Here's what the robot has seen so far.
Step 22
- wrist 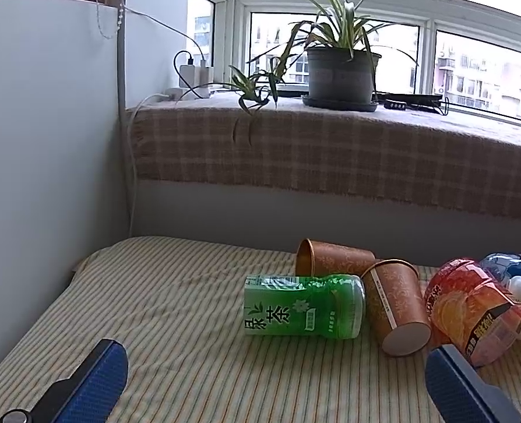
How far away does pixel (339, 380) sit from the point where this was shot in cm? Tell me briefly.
Its depth is about 29.4cm.
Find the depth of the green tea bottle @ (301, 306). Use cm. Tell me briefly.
About 32.6cm from the camera.
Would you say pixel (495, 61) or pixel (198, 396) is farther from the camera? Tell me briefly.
Pixel (495, 61), I'd say.
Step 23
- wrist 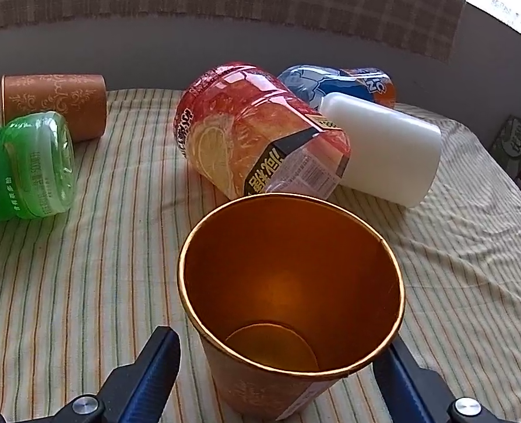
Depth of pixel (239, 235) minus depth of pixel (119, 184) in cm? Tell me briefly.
Roughly -11.0cm.
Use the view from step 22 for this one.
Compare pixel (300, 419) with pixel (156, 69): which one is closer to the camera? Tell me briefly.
Pixel (300, 419), I think.
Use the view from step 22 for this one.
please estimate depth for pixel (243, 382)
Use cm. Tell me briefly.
Looks like 29.3cm.
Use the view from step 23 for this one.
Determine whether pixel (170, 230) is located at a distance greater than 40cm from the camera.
no
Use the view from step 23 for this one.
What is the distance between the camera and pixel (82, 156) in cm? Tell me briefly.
Somewhere near 25.8cm.
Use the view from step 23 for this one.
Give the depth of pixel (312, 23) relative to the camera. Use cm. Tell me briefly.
Approximately 44.5cm.
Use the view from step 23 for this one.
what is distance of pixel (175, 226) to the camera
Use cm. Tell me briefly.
The camera is 22.5cm from pixel (175, 226).
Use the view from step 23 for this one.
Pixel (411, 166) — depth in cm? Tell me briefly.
Around 24.4cm.
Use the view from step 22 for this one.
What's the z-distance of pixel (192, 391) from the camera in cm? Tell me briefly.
Depth: 27.7cm.
